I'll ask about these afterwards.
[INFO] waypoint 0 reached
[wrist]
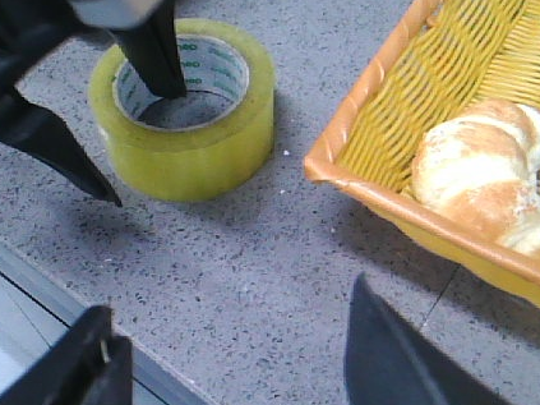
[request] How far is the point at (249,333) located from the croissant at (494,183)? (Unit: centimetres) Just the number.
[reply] 14.0
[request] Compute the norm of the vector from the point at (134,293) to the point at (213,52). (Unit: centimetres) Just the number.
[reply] 15.8
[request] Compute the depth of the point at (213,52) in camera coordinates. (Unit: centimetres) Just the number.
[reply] 39.4
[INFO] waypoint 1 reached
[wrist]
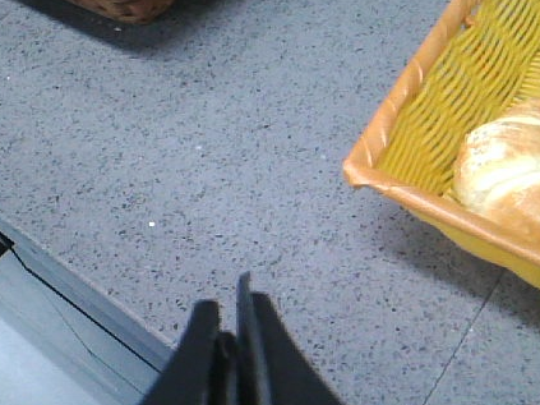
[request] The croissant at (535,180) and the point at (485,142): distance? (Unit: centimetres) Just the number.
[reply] 3.0
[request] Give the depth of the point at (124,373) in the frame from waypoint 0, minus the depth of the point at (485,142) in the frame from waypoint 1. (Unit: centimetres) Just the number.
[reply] -20.5
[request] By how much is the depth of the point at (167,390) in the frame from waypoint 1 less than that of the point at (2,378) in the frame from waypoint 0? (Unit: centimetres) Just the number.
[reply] 114.1
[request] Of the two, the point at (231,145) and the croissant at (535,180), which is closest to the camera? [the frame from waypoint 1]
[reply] croissant at (535,180)
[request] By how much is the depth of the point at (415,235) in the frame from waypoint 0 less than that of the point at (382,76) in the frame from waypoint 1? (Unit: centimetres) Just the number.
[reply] 13.2
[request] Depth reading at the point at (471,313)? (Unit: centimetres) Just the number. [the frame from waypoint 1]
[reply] 33.0
